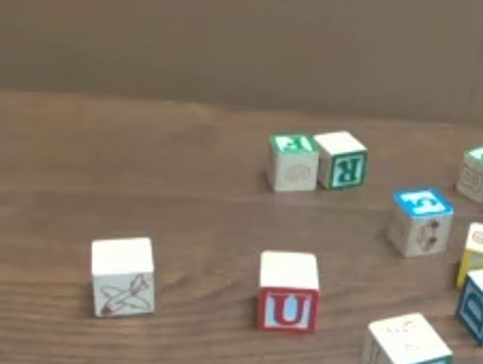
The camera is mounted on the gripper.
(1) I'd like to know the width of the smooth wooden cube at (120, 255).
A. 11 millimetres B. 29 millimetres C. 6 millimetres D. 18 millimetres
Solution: B
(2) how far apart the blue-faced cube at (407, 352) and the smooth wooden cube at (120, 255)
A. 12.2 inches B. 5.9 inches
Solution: B
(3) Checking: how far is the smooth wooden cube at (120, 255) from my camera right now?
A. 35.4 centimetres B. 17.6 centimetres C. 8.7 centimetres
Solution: A
